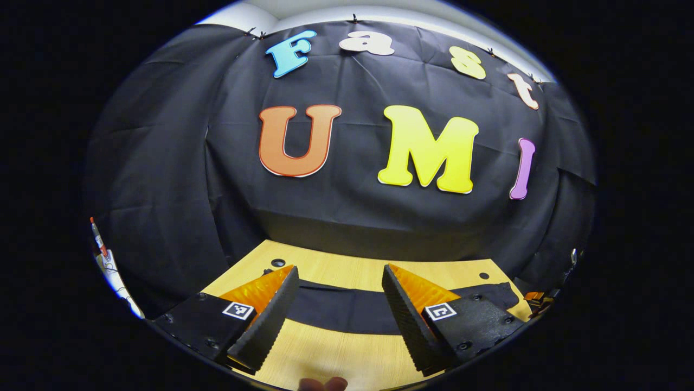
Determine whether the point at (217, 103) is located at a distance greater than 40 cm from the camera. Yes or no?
yes

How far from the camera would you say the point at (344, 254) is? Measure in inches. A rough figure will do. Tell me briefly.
The distance between the lens and the point at (344, 254) is 25 in.

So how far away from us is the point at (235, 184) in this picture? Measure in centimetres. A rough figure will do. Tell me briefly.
The point at (235, 184) lies at roughly 61 cm from the camera.

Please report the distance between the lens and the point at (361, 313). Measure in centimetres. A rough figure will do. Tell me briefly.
The distance from the camera to the point at (361, 313) is 36 cm.

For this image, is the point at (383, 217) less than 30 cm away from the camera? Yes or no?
no

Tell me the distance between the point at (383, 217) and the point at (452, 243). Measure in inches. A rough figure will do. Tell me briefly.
The distance of the point at (383, 217) from the point at (452, 243) is about 12 in.

